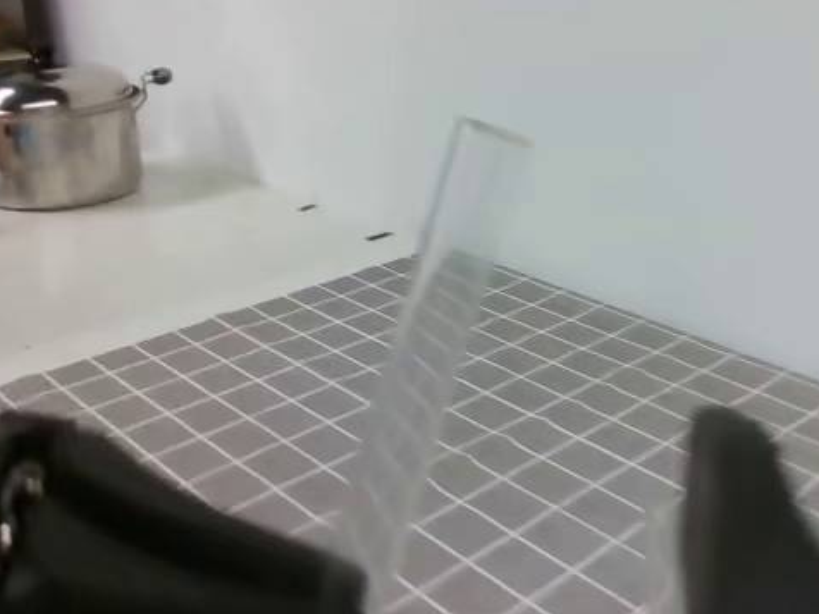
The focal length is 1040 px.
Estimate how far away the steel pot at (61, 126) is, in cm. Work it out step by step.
Physical size ≈ 17.5 cm
Edge pixels: (60, 69), (78, 206)
Size in pixels = sqrt((78 - 60)^2 + (206 - 69)^2) = 138 px
Distance = focal length * physical size / size in pixels = 1040 * 17.5 / 138 = 131.9 cm
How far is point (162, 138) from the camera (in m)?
1.560
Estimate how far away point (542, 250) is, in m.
1.036
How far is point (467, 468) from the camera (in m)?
0.708
